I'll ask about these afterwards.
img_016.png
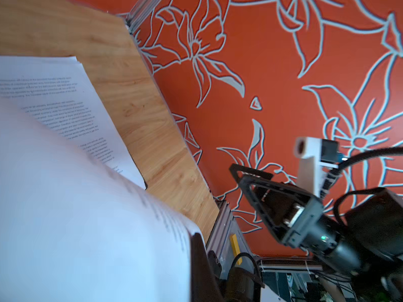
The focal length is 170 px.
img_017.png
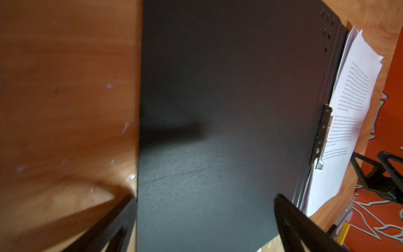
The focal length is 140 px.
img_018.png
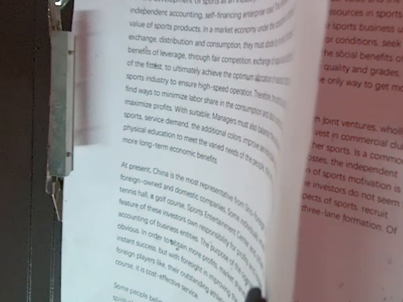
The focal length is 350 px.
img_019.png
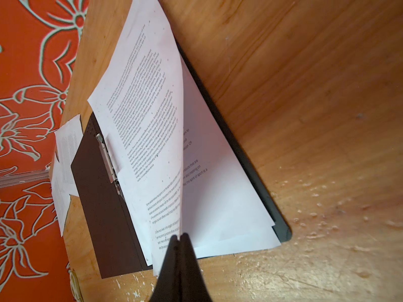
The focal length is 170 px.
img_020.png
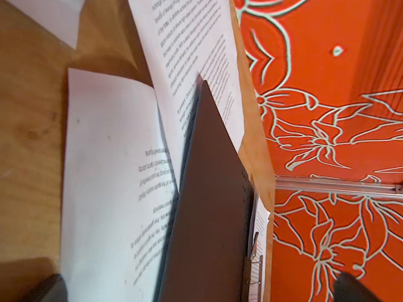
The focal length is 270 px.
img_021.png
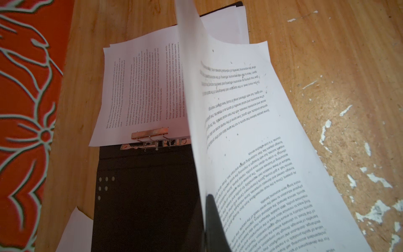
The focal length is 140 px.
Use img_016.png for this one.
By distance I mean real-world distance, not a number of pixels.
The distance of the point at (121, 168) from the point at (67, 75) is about 20.8 cm.
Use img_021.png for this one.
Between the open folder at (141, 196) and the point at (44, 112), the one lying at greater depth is the point at (44, 112).
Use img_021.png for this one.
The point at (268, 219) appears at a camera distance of 16.9 cm.
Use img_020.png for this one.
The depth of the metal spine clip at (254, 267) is 41.0 cm.
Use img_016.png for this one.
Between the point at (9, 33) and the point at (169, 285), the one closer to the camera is the point at (169, 285).
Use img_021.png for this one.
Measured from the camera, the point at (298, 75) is 20.3 cm away.
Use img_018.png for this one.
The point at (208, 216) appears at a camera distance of 18.4 cm.
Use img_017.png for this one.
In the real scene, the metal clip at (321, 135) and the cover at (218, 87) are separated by 22.0 cm, point to point.
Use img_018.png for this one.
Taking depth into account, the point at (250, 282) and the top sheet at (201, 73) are 9.9 cm apart.
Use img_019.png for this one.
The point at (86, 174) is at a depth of 40.2 cm.
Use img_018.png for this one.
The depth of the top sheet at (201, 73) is 17.4 cm.
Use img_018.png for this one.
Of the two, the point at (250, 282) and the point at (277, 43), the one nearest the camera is the point at (277, 43).
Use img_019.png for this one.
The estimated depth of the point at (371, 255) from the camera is 11.9 cm.
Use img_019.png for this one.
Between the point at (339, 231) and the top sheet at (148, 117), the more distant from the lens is the top sheet at (148, 117).
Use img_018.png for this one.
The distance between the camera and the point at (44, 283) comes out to 25.1 cm.
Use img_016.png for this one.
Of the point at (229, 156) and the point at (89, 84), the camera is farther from the point at (229, 156).
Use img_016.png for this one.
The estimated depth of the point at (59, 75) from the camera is 30.7 cm.
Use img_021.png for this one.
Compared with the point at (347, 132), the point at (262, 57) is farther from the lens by 4.7 cm.
